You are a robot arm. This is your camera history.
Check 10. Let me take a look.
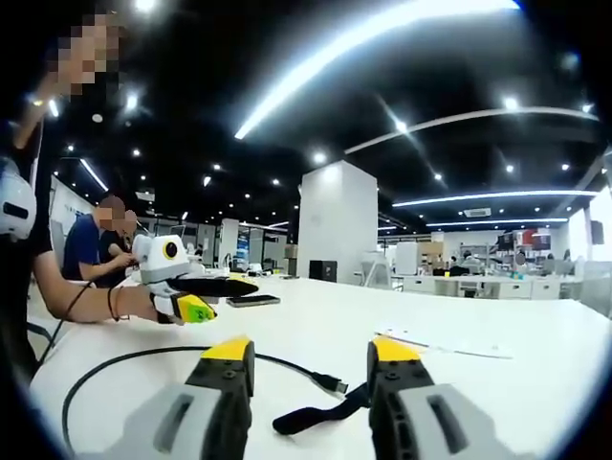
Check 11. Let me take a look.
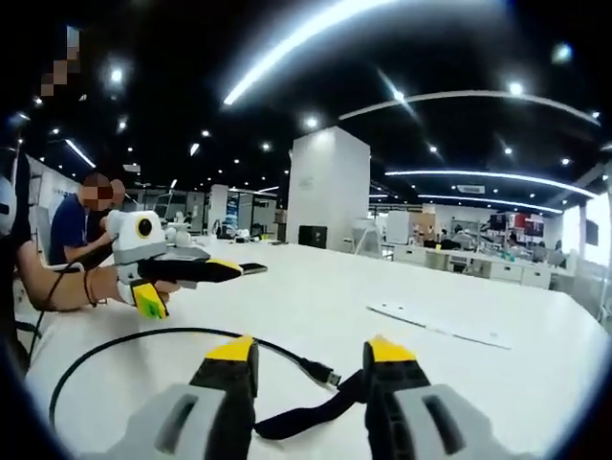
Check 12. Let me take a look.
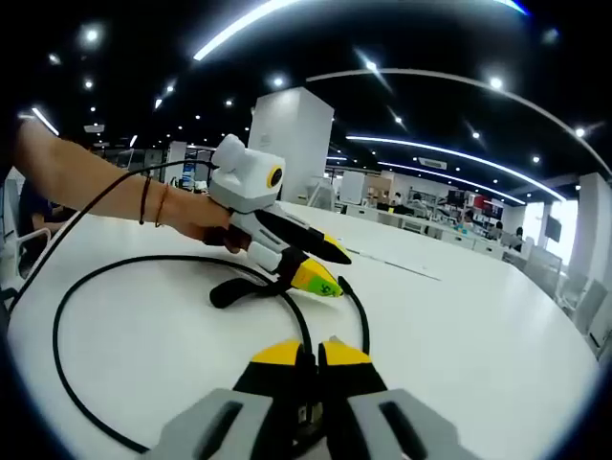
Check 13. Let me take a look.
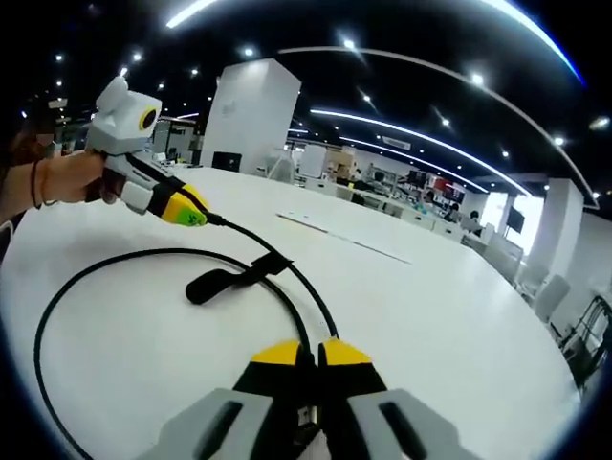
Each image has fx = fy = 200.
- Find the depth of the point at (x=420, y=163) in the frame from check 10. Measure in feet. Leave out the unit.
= 9.9
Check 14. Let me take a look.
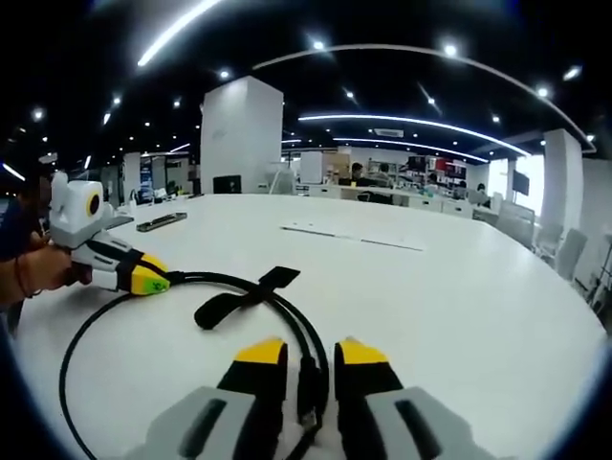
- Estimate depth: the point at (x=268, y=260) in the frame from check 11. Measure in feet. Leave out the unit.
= 2.5
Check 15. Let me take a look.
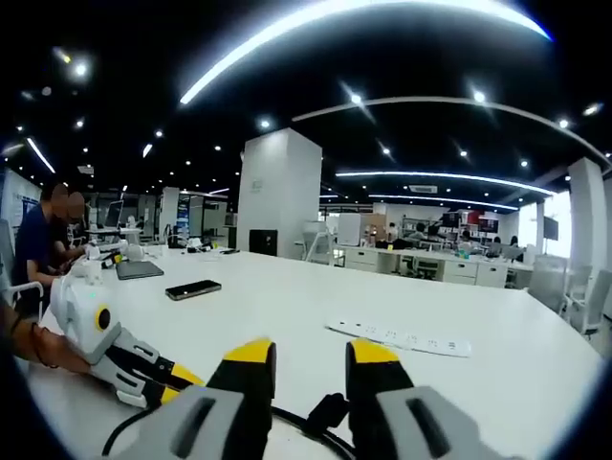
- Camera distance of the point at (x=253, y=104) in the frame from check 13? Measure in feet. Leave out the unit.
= 6.9
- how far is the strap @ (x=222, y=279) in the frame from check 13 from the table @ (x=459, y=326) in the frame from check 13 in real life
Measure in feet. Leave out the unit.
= 0.9
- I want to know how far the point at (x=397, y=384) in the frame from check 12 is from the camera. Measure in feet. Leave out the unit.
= 0.3
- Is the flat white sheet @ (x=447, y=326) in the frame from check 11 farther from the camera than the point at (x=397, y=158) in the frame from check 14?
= no
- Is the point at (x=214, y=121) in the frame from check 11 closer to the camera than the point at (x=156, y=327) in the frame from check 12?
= no
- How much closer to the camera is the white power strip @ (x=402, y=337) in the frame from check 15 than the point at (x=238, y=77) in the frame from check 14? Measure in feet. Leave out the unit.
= 5.9
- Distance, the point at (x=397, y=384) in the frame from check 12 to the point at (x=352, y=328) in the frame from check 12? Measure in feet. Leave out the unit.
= 0.2
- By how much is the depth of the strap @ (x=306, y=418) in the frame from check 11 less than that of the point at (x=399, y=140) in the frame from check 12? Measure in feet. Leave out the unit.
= 12.7
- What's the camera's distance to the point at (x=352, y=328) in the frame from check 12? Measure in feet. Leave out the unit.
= 0.5
